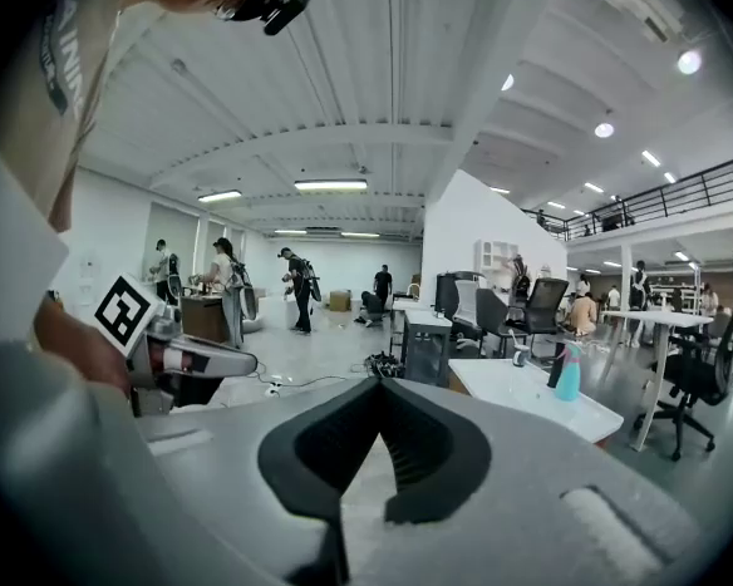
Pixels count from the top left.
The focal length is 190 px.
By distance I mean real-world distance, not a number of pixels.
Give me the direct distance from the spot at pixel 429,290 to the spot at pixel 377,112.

8.7 feet

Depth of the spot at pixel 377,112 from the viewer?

4.9 feet

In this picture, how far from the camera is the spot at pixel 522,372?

2.1 feet

